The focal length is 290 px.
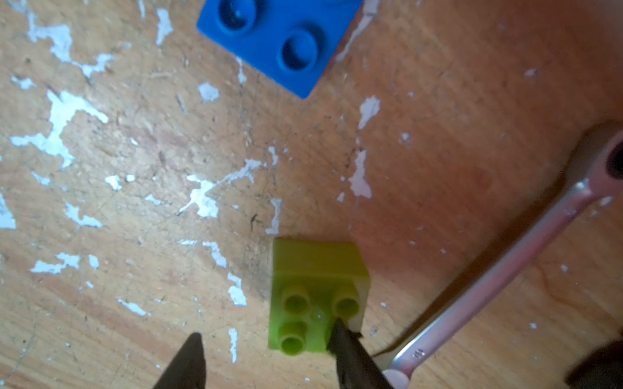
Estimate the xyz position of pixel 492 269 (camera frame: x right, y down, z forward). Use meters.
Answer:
(0.064, 0.025, 0.117)

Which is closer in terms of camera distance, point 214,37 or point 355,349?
point 214,37

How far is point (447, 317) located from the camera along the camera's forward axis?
0.406 feet

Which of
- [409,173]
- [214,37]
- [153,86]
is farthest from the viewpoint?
[409,173]

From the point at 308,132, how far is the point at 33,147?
0.307ft

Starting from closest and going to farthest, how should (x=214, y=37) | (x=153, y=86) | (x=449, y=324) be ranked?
(x=214, y=37)
(x=153, y=86)
(x=449, y=324)

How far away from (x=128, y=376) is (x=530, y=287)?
0.18 m

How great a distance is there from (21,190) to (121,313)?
59mm

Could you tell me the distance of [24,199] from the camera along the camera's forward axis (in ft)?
0.30

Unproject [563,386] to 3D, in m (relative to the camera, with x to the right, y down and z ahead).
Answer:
(0.112, 0.081, 0.153)

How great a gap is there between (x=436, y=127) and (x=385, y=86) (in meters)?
0.02

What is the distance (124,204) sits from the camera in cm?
9.8

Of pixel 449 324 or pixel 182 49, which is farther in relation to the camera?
pixel 449 324

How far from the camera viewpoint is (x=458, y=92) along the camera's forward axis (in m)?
0.10

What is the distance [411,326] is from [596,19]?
112 mm

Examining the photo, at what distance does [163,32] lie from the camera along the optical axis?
7.9cm

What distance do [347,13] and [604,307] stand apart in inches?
5.92

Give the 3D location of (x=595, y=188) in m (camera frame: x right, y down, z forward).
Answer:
(0.088, -0.002, 0.106)

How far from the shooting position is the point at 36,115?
83 millimetres

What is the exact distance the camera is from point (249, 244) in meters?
0.11

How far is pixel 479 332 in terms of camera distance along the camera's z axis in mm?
136

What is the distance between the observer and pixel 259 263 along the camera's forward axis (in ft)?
0.37

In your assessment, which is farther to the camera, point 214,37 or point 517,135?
point 517,135
